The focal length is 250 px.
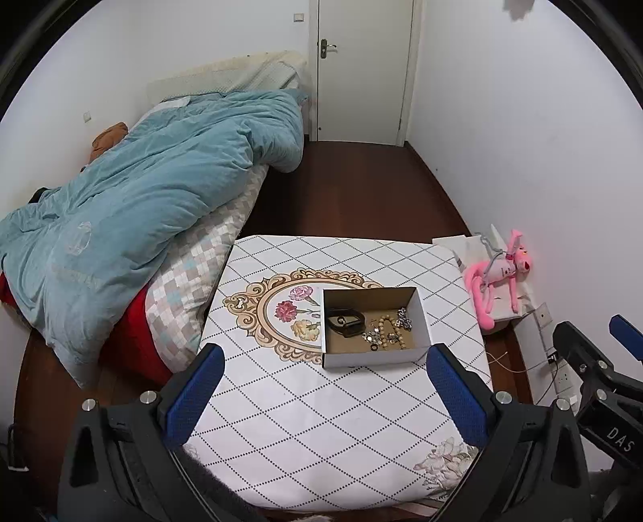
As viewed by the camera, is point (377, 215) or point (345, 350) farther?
point (377, 215)

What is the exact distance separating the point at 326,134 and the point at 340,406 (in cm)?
232.2

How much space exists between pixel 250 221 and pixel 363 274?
0.991 metres

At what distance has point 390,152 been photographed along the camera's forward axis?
2.047 metres

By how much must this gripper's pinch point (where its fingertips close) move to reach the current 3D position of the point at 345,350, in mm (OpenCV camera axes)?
(39, 103, 292)

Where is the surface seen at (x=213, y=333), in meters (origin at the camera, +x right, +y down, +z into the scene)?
(-0.214, 0.117, 0.433)

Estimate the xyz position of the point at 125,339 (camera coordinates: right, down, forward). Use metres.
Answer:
(-0.459, 0.154, 0.417)

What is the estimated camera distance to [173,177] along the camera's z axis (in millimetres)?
477

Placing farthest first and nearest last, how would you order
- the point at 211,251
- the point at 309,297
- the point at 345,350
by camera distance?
1. the point at 211,251
2. the point at 309,297
3. the point at 345,350

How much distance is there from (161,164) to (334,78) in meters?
1.832

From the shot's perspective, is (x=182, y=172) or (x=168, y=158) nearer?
(x=182, y=172)

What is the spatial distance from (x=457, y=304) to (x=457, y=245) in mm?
555

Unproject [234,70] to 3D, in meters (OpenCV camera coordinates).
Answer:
(-0.755, -1.702, 1.445)

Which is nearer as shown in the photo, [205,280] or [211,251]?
[205,280]

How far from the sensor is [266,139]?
0.780m

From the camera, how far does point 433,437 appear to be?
1.030ft

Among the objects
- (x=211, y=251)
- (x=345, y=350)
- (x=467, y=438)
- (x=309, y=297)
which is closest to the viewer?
(x=467, y=438)

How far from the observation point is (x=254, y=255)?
56.5 centimetres

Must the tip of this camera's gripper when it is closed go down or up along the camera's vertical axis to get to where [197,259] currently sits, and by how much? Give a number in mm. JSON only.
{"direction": "up", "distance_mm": 67}

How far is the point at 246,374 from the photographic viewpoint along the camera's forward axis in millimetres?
387

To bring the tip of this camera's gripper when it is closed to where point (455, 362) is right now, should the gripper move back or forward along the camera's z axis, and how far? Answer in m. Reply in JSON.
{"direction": "back", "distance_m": 0.044}

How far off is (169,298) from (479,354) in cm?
64.3

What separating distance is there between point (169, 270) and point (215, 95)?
75.94 inches

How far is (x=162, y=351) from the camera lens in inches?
16.79

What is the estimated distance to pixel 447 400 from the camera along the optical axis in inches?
3.28

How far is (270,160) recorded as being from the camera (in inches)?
35.74

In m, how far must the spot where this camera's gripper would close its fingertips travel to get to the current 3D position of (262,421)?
0.306
